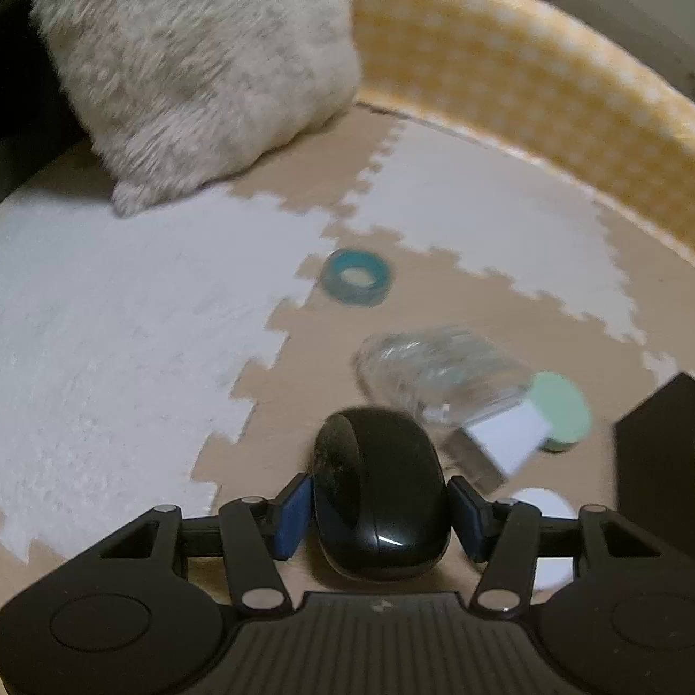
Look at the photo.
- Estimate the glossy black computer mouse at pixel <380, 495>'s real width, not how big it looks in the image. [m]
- 0.047 m
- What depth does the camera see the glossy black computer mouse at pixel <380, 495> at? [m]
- 0.131 m
